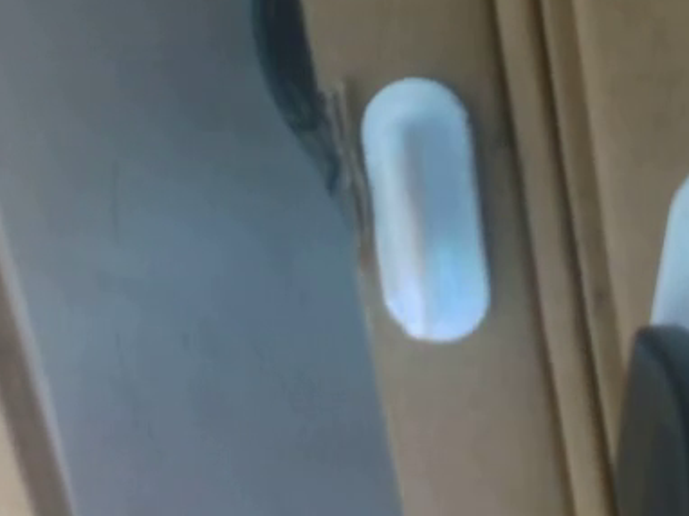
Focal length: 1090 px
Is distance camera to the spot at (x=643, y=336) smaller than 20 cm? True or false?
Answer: True
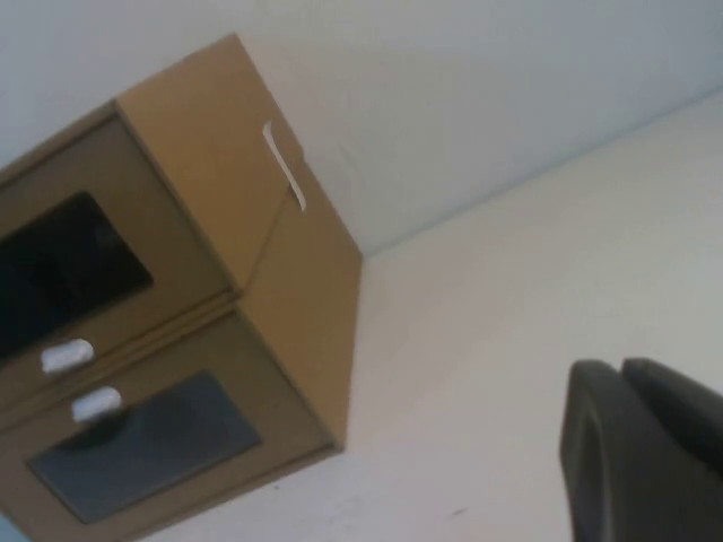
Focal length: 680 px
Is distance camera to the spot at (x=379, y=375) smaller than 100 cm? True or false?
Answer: True
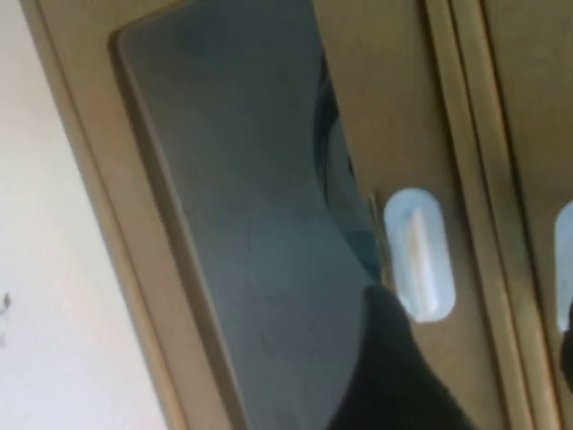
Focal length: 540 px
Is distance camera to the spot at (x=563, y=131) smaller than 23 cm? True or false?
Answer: True
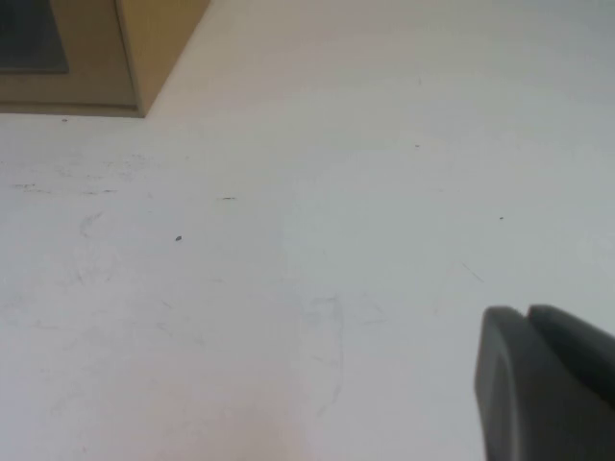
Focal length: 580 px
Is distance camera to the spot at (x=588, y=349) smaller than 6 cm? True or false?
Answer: False
